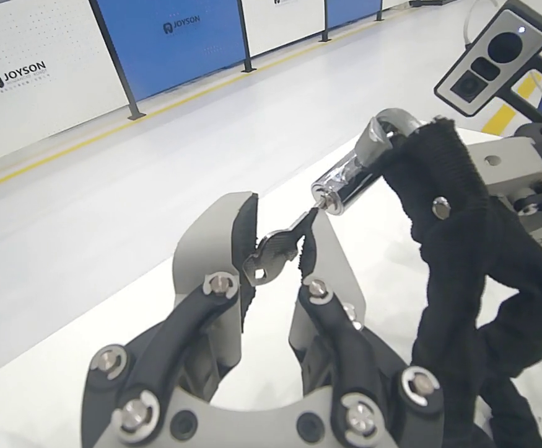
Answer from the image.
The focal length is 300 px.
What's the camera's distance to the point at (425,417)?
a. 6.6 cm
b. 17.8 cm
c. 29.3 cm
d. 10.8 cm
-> a
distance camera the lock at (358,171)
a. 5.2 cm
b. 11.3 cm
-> b
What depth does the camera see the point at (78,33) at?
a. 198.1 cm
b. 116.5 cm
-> a
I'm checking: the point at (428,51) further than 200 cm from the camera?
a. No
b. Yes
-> b
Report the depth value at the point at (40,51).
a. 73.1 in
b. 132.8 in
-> a
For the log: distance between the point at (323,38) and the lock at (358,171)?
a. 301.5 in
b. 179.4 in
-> b
